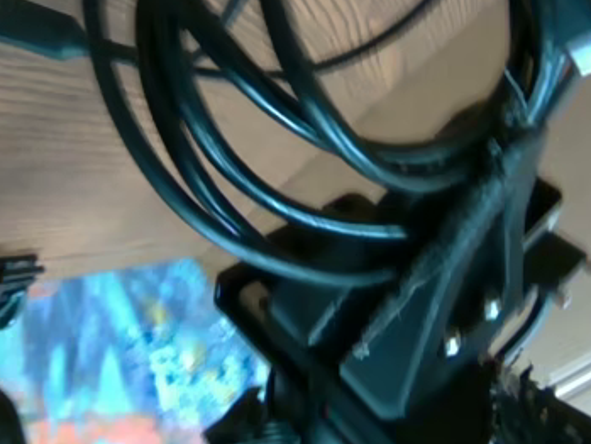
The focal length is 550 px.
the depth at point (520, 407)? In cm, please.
9.2 centimetres
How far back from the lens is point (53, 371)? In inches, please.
40.7 inches
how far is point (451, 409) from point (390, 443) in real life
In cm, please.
2.3 centimetres
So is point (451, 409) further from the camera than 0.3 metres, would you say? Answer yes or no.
No
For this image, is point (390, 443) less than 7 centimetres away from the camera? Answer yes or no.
No
